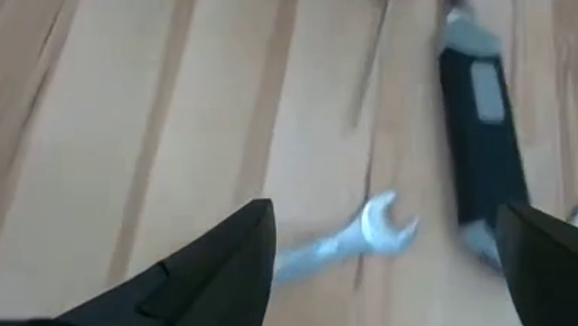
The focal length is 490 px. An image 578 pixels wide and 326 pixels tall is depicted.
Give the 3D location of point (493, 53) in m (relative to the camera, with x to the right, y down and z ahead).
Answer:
(0.099, -0.053, 0.224)

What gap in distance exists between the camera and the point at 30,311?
179 mm

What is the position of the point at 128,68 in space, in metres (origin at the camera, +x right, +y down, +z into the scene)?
(-0.064, -0.039, 0.204)

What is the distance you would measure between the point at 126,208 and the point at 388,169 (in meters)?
0.110

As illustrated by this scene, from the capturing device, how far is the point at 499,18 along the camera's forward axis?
250 millimetres

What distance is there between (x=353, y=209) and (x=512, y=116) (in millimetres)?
87

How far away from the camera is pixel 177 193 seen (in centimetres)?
19.7

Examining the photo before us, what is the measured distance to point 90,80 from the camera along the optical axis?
0.655 ft

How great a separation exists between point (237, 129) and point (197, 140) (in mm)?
17

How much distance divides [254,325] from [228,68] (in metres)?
0.141

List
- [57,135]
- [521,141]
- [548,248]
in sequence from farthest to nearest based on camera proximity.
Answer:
[521,141]
[57,135]
[548,248]

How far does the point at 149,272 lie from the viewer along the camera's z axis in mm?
74

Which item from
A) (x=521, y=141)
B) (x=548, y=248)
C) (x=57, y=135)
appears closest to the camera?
(x=548, y=248)

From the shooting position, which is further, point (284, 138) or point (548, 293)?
point (284, 138)

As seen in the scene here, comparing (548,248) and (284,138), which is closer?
(548,248)

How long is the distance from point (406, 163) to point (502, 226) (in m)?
0.120

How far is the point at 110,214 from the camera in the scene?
191mm

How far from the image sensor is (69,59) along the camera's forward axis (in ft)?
0.656

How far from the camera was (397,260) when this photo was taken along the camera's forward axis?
209 millimetres

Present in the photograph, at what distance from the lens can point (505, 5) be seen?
0.253 metres

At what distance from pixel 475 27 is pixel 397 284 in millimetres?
129

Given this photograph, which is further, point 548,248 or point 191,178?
point 191,178

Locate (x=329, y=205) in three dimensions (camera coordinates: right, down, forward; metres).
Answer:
(0.018, 0.018, 0.208)
